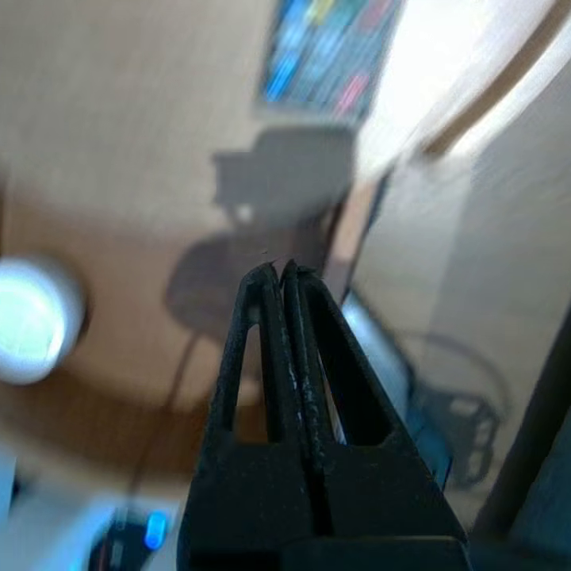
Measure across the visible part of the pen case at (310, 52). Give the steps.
Actual span ≈ 5.0 cm
Opposite edges: (269, 43), (381, 68)
Apparent span = sqrt((381 - 269)^2 + (68 - 43)^2) = 115 px
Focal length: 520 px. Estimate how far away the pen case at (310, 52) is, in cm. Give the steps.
Depth = focal length * actual span / apparent span = 520 * 5.0 / 115 = 22.6 cm
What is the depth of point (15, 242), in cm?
41.7
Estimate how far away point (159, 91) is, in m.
0.244
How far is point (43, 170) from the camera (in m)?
0.267
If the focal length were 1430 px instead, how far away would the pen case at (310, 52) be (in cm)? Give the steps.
Depth = focal length * actual span / apparent span = 1430 * 5.0 / 115 = 62.2 cm
